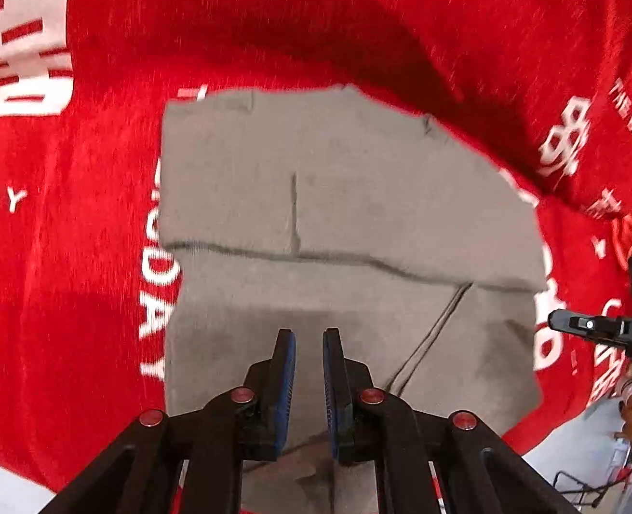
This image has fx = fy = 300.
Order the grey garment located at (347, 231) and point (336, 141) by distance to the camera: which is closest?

The grey garment located at (347, 231) sits closer.

